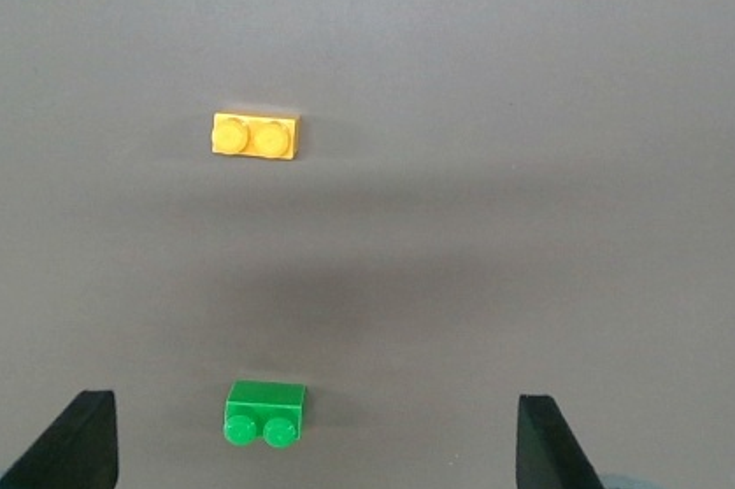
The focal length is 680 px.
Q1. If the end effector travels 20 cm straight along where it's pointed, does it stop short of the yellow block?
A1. Yep

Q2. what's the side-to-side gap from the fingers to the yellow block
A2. 6 cm left

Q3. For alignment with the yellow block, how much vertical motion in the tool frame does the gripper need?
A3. 4 cm up

